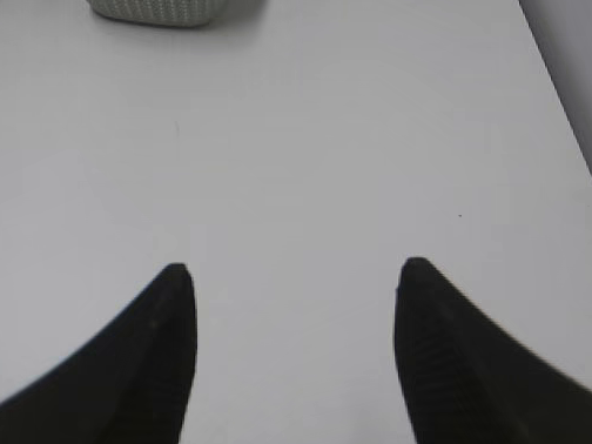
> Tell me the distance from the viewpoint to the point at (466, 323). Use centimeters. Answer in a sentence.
The point at (466, 323) is at a depth of 9.3 centimeters.
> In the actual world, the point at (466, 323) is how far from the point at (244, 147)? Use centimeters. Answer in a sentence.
Measured in 3D, the distance from the point at (466, 323) to the point at (244, 147) is 35.8 centimeters.
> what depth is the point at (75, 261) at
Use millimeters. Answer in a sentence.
The point at (75, 261) has a depth from the camera of 376 millimeters.
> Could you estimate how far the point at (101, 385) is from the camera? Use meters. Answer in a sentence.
Along the camera's viewing axis, the point at (101, 385) is 0.077 meters out.
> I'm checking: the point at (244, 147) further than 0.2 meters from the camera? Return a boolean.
True
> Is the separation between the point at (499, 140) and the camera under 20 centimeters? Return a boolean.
False
